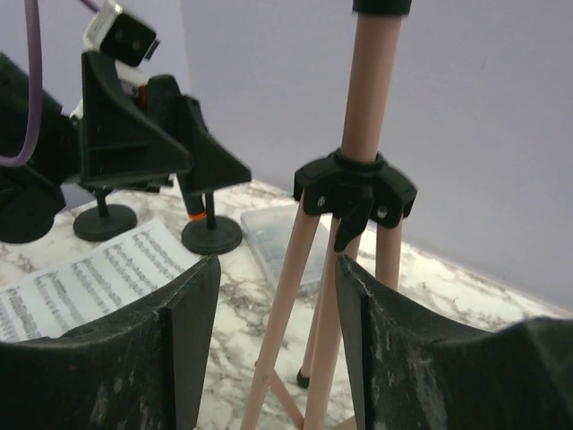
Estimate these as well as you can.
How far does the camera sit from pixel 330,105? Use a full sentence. In this image, the depth of pixel 330,105 is roughly 678 millimetres.
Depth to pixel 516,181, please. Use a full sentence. The estimated depth of pixel 516,181 from the camera is 534 millimetres.
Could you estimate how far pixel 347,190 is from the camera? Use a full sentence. Pixel 347,190 is at a depth of 174 millimetres.
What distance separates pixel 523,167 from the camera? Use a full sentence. In camera coordinates, pixel 523,167 has a depth of 521 millimetres.
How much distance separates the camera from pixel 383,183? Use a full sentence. Pixel 383,183 is at a depth of 175 millimetres.
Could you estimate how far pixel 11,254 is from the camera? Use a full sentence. The distance between the camera and pixel 11,254 comes out to 587 millimetres.
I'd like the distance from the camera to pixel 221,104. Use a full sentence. The distance from the camera to pixel 221,104 is 856 millimetres.
